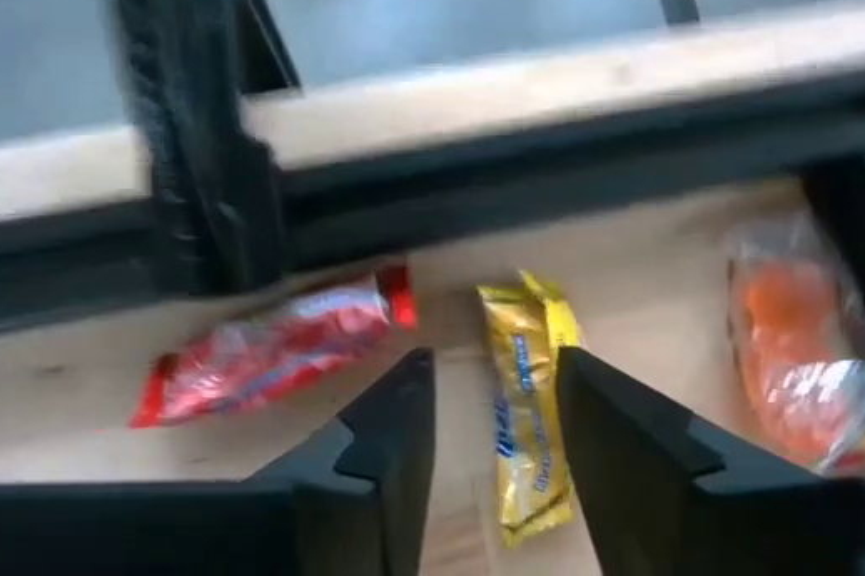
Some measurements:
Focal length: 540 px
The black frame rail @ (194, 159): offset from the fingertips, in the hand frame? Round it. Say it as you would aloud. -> six centimetres to the left, four centimetres up, zero centimetres back
